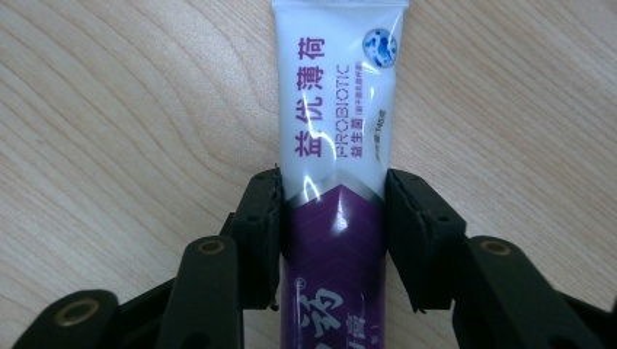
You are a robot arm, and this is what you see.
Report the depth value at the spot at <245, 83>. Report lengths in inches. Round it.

about 5 inches

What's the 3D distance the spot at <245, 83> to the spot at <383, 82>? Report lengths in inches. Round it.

about 2 inches

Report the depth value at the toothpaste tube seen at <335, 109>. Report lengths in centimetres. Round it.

about 10 centimetres

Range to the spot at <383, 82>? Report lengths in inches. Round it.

about 4 inches

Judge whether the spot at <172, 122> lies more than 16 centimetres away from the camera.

no

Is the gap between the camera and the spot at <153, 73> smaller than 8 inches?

yes

